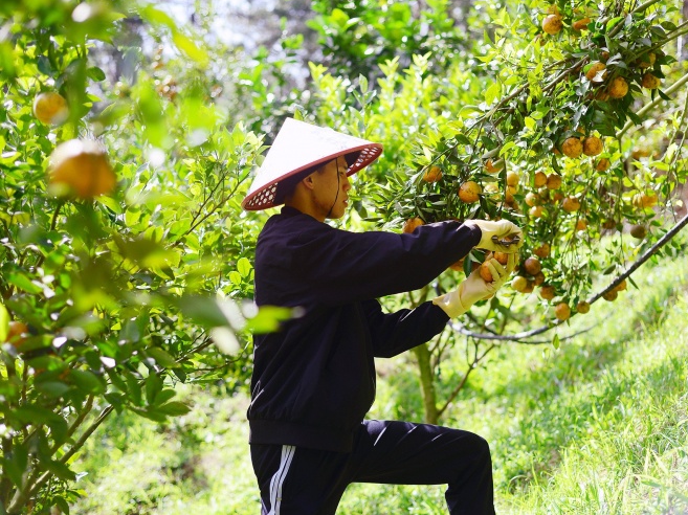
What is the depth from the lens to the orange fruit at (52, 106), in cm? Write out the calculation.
Edges: (33, 108), (68, 108)
True span across the view ≈ 7.9 cm
Span in the image = 68 - 33 = 35 px
Focal length ≈ 760 px
Depth = focal length · true span / span in the image = 760 · 7.9 / 35 = 171.5 cm
